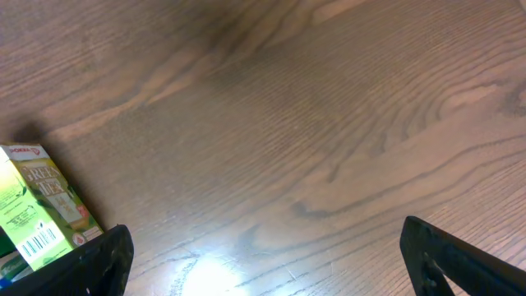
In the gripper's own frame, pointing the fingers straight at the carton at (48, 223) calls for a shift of 7.5 inches to the left and 3.5 inches down.
